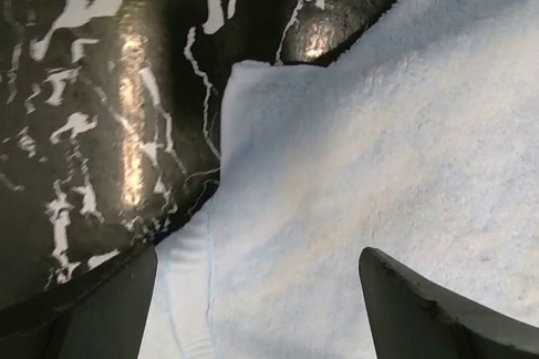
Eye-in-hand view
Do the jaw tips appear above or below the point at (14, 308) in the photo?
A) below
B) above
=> B) above
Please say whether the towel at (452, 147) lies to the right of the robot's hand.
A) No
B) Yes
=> B) Yes
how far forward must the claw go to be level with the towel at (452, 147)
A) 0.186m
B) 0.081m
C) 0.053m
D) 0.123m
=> B) 0.081m
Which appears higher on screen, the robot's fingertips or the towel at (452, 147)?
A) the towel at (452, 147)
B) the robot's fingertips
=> A) the towel at (452, 147)
